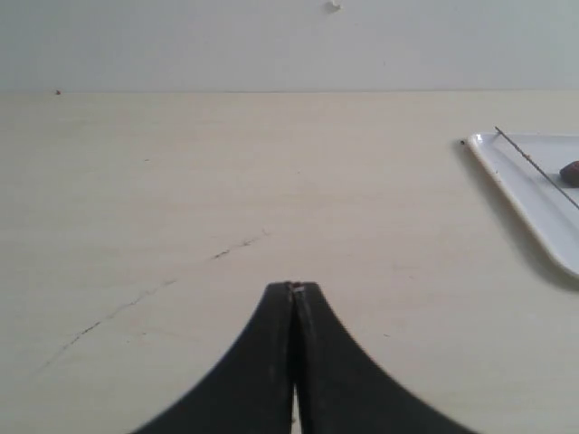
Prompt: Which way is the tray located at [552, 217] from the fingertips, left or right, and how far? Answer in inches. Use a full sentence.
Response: The side-to-side move that centers the gripper on the tray located at [552, 217] is 9.9 in right.

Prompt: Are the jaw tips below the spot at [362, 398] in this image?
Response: No.

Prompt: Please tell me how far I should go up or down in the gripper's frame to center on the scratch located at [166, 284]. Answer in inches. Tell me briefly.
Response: Move 4.5 in down.

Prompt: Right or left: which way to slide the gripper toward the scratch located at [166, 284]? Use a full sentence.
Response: To grasp the scratch located at [166, 284], the jaws have to slide left.

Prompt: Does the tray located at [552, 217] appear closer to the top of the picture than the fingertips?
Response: Yes.

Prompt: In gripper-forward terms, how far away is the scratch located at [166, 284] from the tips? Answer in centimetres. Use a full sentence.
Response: Ignoring sideways offset, the scratch located at [166, 284] is ahead of the fingertips along the gripper's pointing direction by 20.3 cm.

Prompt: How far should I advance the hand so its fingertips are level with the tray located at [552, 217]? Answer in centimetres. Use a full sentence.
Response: Looking down the gripper's axis, the fingertips are behind the tray located at [552, 217] by 29.4 cm.

